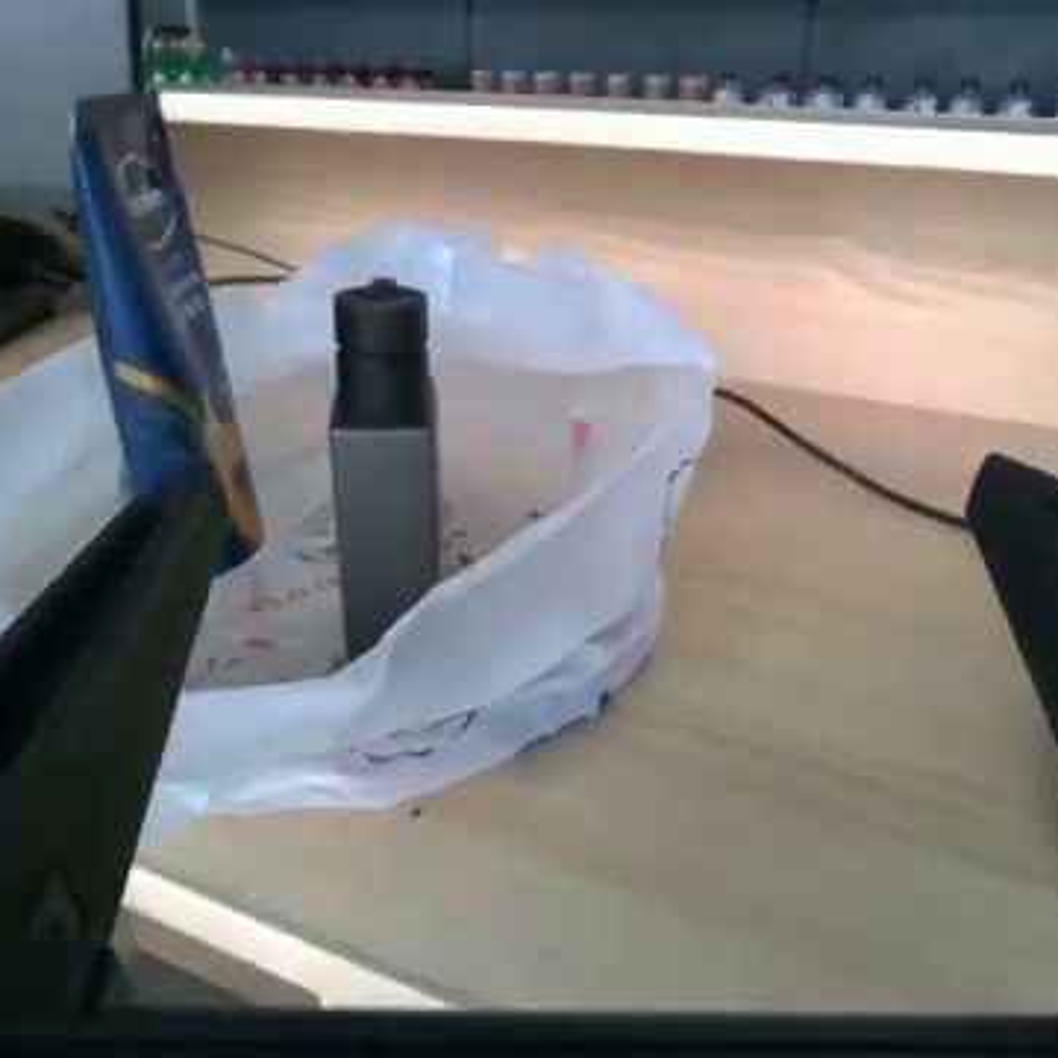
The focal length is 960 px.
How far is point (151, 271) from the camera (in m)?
0.261
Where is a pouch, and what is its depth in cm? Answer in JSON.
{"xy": [163, 295], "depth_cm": 26.5}
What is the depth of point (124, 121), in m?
0.267
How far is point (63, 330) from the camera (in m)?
0.640
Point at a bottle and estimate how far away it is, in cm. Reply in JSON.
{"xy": [383, 471], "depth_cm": 24.2}
